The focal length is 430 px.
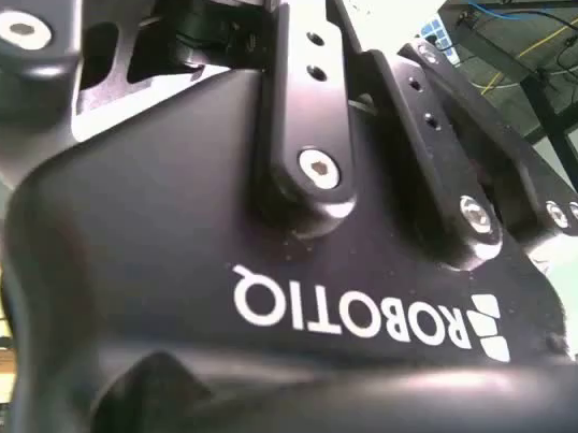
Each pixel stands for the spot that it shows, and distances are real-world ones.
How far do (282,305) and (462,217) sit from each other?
0.044 metres

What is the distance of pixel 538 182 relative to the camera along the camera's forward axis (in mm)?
115

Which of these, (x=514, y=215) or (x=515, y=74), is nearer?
(x=514, y=215)

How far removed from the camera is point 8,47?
67mm

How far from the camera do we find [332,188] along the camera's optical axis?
7.6 centimetres

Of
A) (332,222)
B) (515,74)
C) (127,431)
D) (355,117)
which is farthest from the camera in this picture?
(515,74)

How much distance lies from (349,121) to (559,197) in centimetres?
6.7

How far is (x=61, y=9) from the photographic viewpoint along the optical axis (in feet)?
0.248

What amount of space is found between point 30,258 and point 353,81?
0.096m

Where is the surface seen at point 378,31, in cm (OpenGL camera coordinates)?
(2.8, 5.7, -13.0)

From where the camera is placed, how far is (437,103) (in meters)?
0.114

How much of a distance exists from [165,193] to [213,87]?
3.2 centimetres

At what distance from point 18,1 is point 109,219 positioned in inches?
1.71

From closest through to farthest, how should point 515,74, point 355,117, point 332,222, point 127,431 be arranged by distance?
1. point 127,431
2. point 332,222
3. point 355,117
4. point 515,74

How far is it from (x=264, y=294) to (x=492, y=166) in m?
0.088

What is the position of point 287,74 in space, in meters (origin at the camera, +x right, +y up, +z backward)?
(0.000, 0.031, -0.092)

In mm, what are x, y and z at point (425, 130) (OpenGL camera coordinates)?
(33, 21, -102)

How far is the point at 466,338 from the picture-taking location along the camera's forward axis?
7.9cm

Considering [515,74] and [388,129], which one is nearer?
[388,129]

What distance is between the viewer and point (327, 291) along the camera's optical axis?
7.2cm

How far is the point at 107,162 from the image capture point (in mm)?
69

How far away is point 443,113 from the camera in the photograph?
112 mm

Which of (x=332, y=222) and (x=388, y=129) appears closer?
(x=332, y=222)
